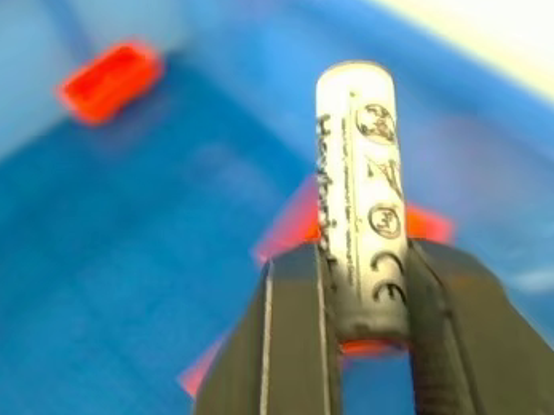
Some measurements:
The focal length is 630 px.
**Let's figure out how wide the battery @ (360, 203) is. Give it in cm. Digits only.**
1.4

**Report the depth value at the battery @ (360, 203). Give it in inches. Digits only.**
3.9

